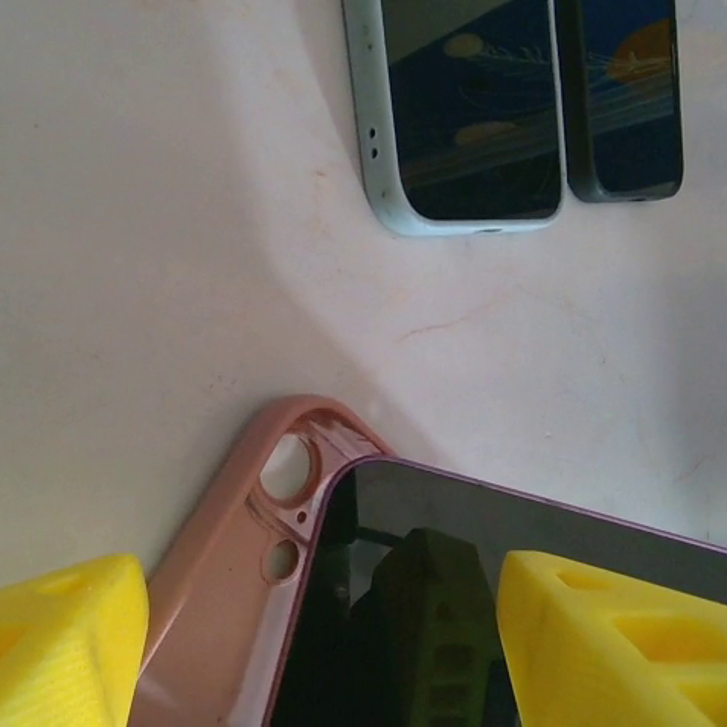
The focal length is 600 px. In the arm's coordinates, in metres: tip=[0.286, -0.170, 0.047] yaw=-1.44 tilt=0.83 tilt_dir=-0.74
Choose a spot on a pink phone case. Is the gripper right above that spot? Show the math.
Pink phone case: pixel (224, 616)
Going straight down, the gripper lands at: (233, 549)
Gap right in the image: about -0.002 m
Gap up in the image: about -0.013 m
Image right, in the arm's axes = (cos(yaw), sin(yaw)) = (cos(-1.44), sin(-1.44)) = (0.130, -0.991)
Image up, in the arm's axes = (-sin(yaw), cos(yaw)) = (0.991, 0.130)
Move = gap right * image right + gap up * image up = -0.002 * (0.130, -0.991) + (-0.013) * (0.991, 0.130) = (-0.013, 0.000) m
Goal = tip + move = (0.286, -0.170) + (-0.013, 0.000) = (0.273, -0.170) m
Length of the move = sqrt((-0.013)^2 + 0.000^2) = 0.013 m
Lined up (within 0.02 m)? 0.013 < 0.02, so yes
